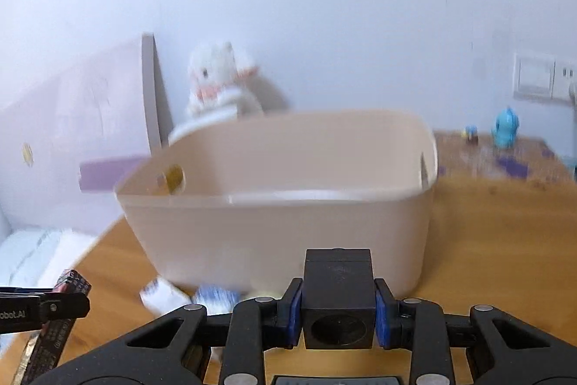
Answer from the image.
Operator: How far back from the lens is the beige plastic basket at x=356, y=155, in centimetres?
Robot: Roughly 39.6cm
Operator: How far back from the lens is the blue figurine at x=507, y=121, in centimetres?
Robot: Roughly 51.4cm
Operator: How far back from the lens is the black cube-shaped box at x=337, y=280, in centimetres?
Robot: Roughly 12.8cm
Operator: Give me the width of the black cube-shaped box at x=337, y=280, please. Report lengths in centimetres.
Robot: Roughly 2.7cm
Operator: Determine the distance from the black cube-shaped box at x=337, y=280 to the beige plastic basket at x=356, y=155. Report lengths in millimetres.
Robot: Roughly 286mm
